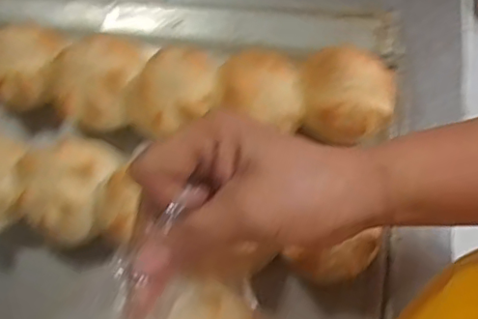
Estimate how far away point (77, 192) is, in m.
0.429
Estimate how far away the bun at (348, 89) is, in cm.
46.4
